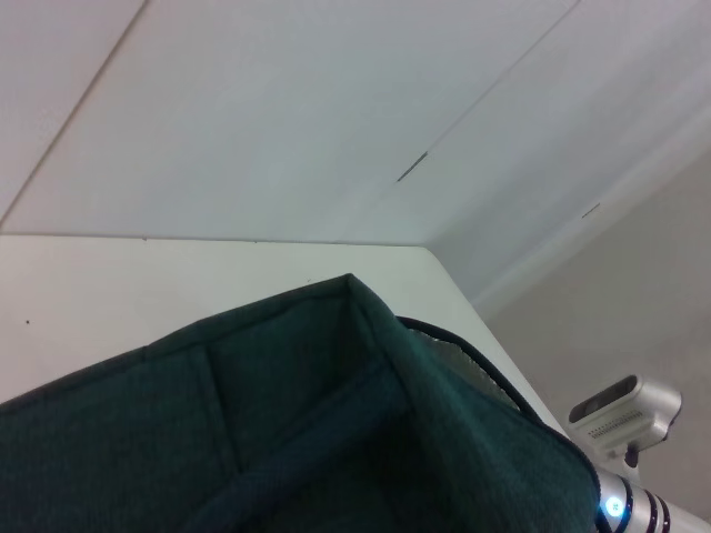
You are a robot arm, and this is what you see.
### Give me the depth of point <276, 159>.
approx. 0.525 m

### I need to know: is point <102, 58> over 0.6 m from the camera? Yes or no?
no

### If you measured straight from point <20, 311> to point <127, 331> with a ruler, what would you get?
approx. 0.068 m

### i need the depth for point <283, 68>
approx. 0.436 m

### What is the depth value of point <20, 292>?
approx. 0.409 m

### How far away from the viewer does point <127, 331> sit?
approx. 0.447 m

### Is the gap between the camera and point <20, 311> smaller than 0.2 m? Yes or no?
no

